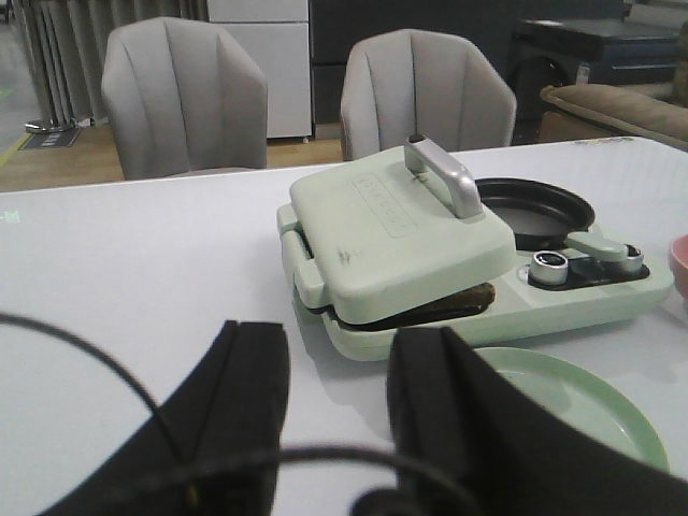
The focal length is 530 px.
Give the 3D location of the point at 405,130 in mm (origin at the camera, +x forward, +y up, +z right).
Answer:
(1473, 289, 170)

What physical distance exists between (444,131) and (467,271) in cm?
110.0

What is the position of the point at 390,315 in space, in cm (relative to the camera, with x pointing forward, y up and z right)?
(43.4, -6.7, 3.8)

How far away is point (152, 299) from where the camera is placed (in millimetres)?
585

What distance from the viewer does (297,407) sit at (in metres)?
0.442

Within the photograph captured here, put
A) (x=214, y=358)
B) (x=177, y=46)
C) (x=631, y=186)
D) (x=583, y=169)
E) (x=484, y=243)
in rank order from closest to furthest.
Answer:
(x=214, y=358)
(x=484, y=243)
(x=631, y=186)
(x=583, y=169)
(x=177, y=46)

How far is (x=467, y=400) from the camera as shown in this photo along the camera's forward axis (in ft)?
0.283

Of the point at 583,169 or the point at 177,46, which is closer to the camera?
the point at 583,169

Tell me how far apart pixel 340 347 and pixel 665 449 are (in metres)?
0.252

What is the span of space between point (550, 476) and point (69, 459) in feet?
1.416

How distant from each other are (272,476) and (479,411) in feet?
0.115

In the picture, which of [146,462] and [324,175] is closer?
[146,462]

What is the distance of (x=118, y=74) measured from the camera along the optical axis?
1.507 meters

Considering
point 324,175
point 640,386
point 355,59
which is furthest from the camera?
point 355,59

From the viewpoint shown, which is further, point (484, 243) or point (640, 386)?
point (640, 386)

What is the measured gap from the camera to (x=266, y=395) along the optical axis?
8.4 centimetres

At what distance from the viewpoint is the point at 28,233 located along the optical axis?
721 millimetres

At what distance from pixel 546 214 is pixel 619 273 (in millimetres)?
147

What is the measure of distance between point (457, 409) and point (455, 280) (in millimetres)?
355

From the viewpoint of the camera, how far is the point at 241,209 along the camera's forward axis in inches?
31.23

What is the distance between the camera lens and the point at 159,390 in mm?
463

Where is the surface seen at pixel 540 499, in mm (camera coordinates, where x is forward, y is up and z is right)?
(61, -31, 23)

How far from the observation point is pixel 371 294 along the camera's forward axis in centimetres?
42.4
